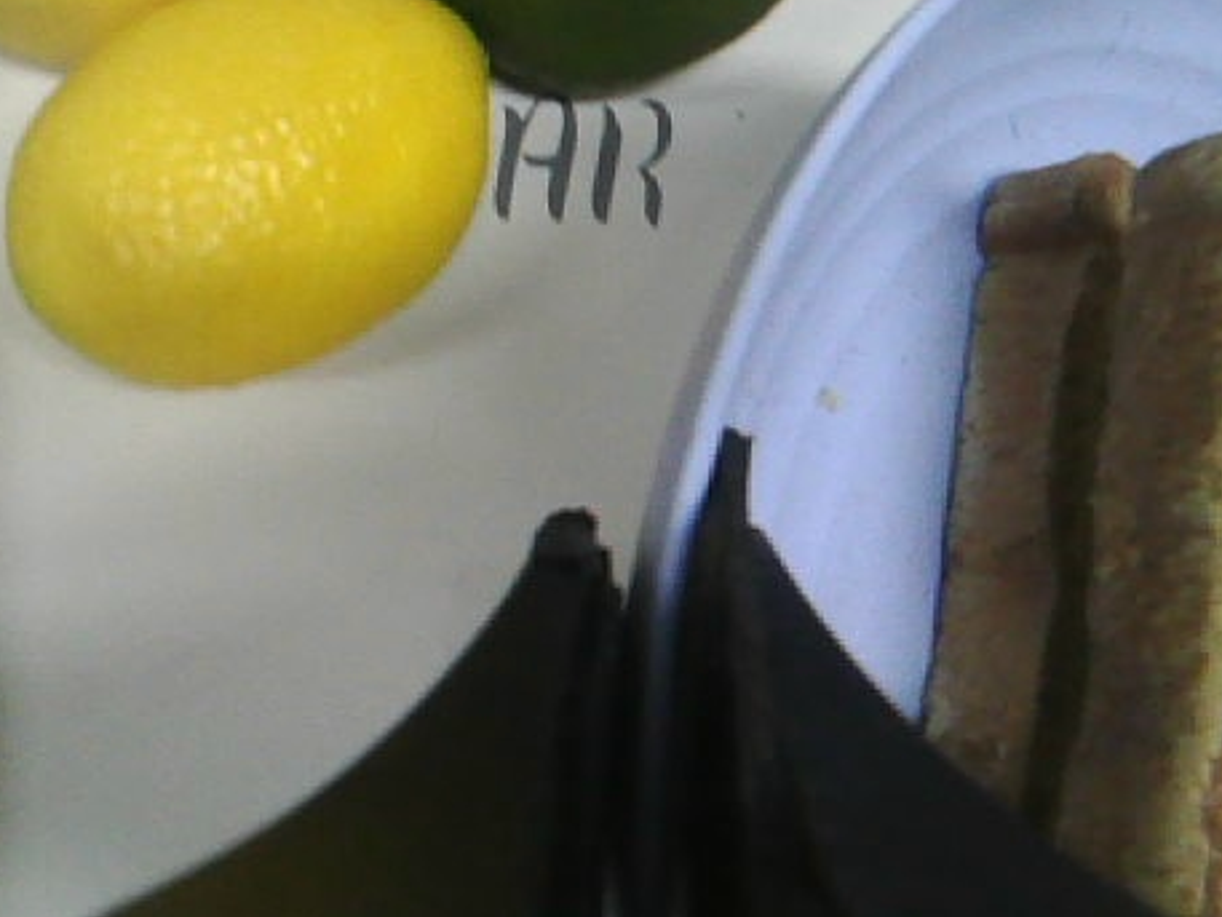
Query: What horizontal direction, left or right, takes the bread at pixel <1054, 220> to the tray at pixel <159, 602> in this picture?
Result: left
Query: In the photo, compared with the bread, is the tray at pixel <159, 602> down or up?
Result: down
Query: The gripper's maximum opening is 40 millimetres. Is the whole lemon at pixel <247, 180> too wide to go between the fingers? True or false?
Result: true
Query: The whole lemon won't move. To reach it, does the tray at pixel <159, 602> go up or down in the image?
Result: up
Query: To place the whole lemon at the horizontal centre of the image, should we move it left or right?
Result: right
